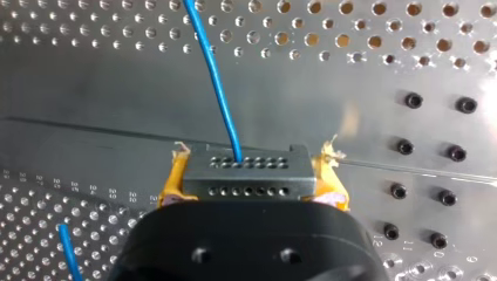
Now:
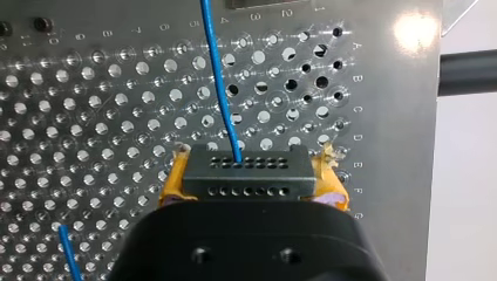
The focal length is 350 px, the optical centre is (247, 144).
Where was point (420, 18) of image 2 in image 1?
out of view
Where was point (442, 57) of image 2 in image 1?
out of view
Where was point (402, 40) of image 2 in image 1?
out of view
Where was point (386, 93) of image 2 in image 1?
out of view
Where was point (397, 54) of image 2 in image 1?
out of view
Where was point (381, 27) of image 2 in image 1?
out of view
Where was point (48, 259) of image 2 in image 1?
out of view
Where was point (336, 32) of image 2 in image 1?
out of view
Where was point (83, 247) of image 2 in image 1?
out of view
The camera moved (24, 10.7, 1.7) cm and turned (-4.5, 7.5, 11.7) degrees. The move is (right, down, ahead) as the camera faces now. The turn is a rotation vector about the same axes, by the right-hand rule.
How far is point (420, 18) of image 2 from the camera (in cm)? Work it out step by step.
Same point in image 1: out of view, so can't triangulate
Estimated depth: about 21.7 cm
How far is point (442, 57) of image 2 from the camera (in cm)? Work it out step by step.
Same point in image 1: out of view, so can't triangulate
Estimated depth: about 25.3 cm
